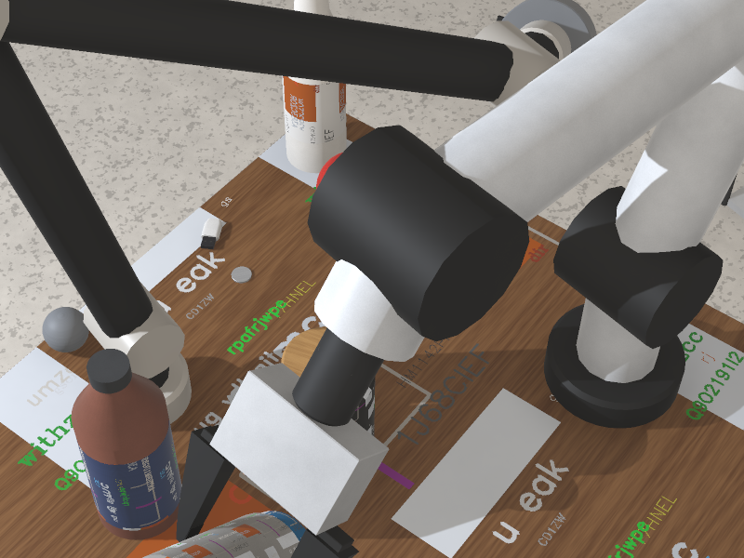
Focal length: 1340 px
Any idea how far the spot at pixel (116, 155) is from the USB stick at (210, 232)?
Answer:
109.3 cm
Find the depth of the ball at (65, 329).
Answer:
114.6 cm
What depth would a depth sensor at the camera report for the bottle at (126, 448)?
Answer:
95.8 cm
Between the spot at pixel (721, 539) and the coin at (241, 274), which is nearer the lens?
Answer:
the spot at pixel (721, 539)
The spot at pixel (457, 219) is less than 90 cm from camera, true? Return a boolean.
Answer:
true
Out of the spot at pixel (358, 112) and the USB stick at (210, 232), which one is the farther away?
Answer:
the spot at pixel (358, 112)
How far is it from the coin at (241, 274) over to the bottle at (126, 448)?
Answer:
30.5 cm
